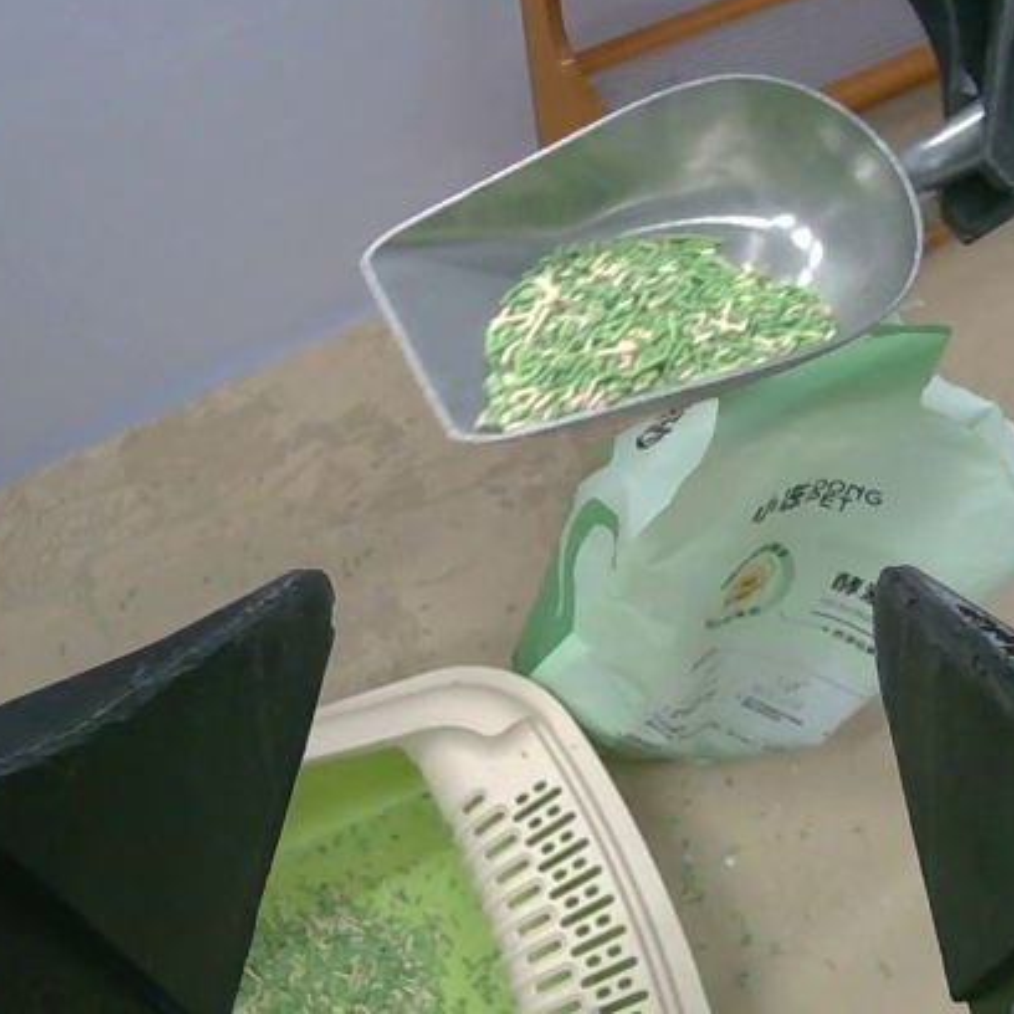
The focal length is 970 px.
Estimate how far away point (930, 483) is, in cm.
39.6
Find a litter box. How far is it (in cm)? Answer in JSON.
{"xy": [545, 913], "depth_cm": 42.6}
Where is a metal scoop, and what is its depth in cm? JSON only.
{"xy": [766, 167], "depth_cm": 26.6}
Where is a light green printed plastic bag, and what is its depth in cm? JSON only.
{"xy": [699, 627], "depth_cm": 40.7}
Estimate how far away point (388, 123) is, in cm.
65.7
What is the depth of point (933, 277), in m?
0.76
